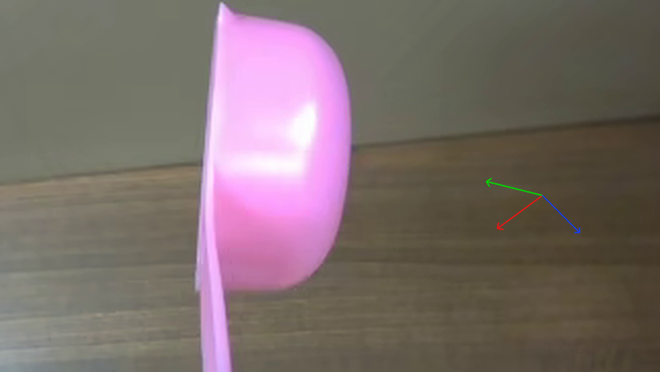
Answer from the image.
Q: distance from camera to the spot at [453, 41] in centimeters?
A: 50.8
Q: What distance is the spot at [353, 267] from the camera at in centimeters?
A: 53.8
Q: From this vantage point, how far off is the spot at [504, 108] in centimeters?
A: 58.5
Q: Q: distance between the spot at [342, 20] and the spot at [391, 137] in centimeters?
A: 15.3
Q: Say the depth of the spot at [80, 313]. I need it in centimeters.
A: 51.5
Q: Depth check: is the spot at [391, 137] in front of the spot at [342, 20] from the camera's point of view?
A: No
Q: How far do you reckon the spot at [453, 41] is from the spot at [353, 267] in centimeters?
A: 19.0
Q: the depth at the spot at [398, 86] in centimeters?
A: 54.3
